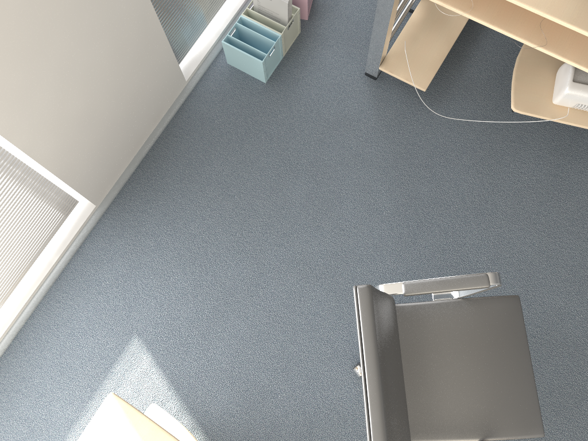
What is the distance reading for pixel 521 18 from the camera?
6.39 feet

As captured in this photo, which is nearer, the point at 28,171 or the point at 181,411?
the point at 28,171

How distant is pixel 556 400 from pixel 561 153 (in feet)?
3.91

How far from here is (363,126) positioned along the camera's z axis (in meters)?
2.65

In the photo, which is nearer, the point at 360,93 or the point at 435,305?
the point at 435,305

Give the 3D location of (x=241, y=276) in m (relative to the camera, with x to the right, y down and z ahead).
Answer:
(-0.25, 0.27, 2.45)

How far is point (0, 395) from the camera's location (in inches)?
92.0

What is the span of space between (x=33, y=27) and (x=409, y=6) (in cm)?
183

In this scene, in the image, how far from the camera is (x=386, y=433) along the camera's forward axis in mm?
1276

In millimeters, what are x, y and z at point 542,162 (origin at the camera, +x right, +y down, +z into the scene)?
(1251, -290, 2559)

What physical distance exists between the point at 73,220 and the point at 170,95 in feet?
2.60

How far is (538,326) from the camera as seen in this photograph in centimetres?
234

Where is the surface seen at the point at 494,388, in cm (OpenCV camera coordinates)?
(69, 58, 176)

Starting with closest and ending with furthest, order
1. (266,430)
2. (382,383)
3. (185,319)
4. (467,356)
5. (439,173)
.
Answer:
(382,383) → (467,356) → (266,430) → (185,319) → (439,173)

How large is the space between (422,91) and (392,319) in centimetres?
153

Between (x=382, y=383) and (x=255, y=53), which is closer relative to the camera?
(x=382, y=383)

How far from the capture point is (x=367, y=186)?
255cm

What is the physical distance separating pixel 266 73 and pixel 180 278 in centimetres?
115

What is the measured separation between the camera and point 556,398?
2255 millimetres

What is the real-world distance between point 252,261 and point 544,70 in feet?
5.40

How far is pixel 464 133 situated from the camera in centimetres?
262

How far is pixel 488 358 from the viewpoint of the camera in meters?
1.79

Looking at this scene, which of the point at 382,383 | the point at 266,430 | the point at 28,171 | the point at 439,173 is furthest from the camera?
the point at 439,173
